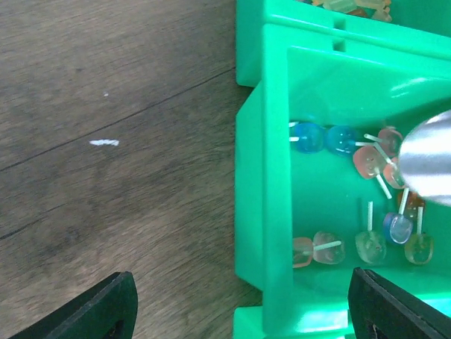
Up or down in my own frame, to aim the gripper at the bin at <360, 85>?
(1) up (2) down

(1) up

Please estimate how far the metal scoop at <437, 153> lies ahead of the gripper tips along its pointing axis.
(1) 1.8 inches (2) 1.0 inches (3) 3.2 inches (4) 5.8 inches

(3) 3.2 inches

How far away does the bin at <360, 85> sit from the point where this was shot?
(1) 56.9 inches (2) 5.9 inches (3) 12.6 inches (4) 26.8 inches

(2) 5.9 inches

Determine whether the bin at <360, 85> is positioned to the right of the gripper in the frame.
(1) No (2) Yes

(2) Yes

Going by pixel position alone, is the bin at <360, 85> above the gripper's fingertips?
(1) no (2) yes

(2) yes

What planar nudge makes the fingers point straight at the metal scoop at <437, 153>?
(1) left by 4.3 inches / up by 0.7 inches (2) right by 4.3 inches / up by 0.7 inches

(2) right by 4.3 inches / up by 0.7 inches

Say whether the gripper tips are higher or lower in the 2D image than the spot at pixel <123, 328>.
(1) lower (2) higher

(2) higher

